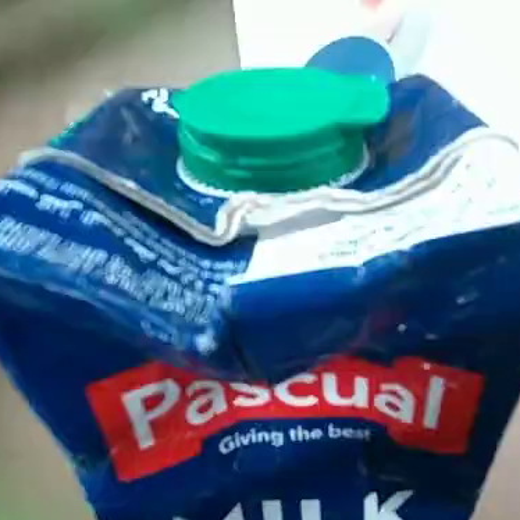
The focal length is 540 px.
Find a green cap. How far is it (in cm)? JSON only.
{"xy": [273, 127], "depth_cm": 7.6}
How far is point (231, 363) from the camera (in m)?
0.07
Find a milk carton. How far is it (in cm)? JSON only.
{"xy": [298, 416], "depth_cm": 7.6}
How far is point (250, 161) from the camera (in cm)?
7.6
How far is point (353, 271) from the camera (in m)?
0.06
